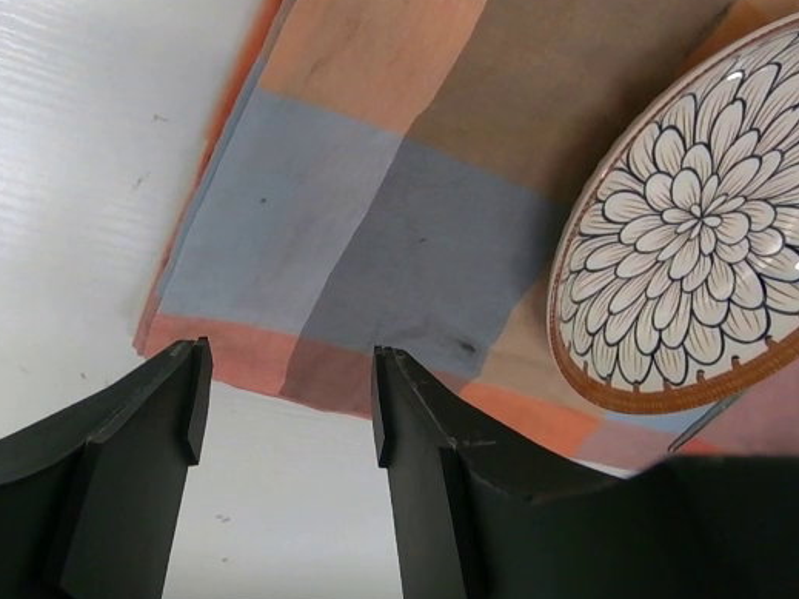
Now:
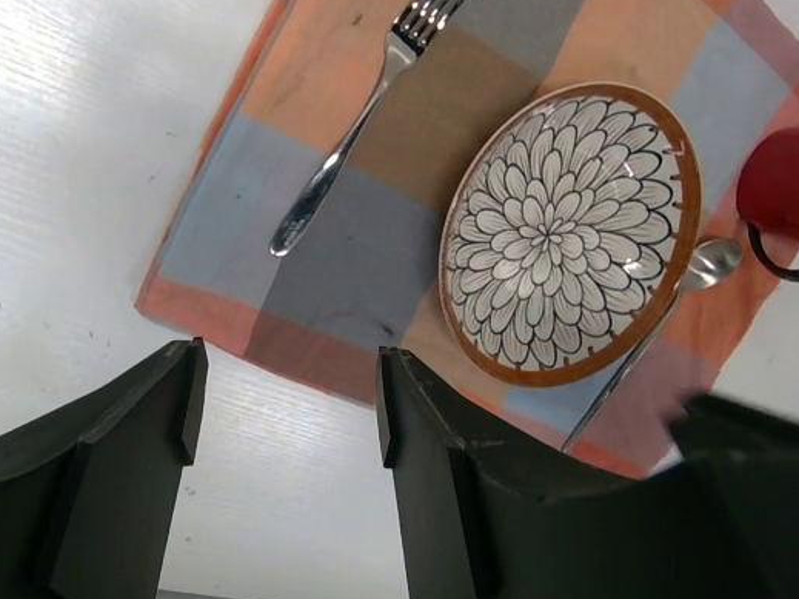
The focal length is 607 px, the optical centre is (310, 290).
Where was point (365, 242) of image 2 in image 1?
[444, 245]
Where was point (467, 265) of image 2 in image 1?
[583, 266]
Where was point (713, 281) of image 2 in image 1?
out of view
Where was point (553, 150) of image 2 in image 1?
[735, 100]
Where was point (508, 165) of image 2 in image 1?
[663, 129]
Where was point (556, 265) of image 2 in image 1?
[705, 254]
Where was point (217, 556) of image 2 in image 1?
[258, 571]
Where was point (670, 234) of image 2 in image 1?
out of view
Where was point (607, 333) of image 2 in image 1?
[761, 338]
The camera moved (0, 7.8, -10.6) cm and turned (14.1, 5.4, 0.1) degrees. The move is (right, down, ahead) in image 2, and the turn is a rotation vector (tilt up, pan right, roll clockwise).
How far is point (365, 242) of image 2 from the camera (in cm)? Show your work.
In image 1: (444, 245)
Lens distortion: small
With the camera's turn undone = (444, 245) rotated by (-14.1, -5.4, -0.1) degrees = (386, 395)
Disparity in y = 395 - 242 = 153 px
Pixels from centre = 395 - 290 = 105 px
Depth = (focal length × move down - pixels from centre × move ahead) / disparity = (607 × 7.8 - 105 × (-10.6)) / 153 = (4734.6 - (-1113)) / 153 = 5847.6 / 153 = 38.2 cm
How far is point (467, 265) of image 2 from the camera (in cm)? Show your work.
In image 1: (583, 266)
Lens distortion: small
With the camera's turn undone = (583, 266) rotated by (-14.1, -5.4, -0.1) degrees = (521, 415)
Disparity in y = 415 - 265 = 150 px
Pixels from centre = 415 - 290 = 125 px
Depth = (focal length × move down - pixels from centre × move ahead) / disparity = (607 × 7.8 - 125 × (-10.6)) / 150 = (4734.6 - (-1325)) / 150 = 6059.6 / 150 = 40.4 cm
